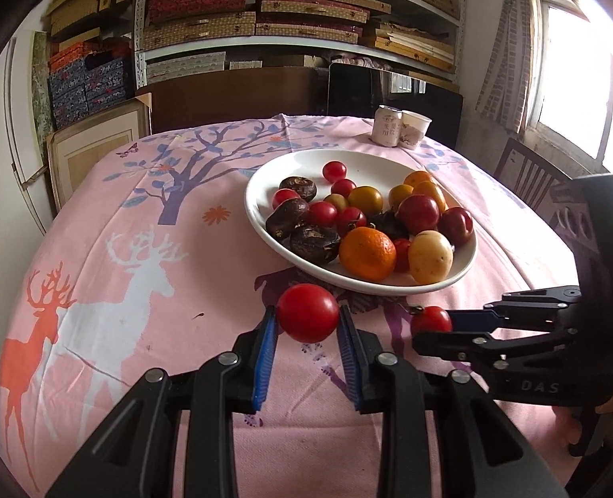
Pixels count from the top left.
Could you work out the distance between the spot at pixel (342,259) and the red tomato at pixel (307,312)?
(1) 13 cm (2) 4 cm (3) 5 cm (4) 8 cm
(4) 8 cm
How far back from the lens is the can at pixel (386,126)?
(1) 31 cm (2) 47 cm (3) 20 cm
(2) 47 cm
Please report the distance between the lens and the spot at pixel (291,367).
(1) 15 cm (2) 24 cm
(1) 15 cm
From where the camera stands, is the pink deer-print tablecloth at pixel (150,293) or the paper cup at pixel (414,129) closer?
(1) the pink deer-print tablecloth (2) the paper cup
(1) the pink deer-print tablecloth
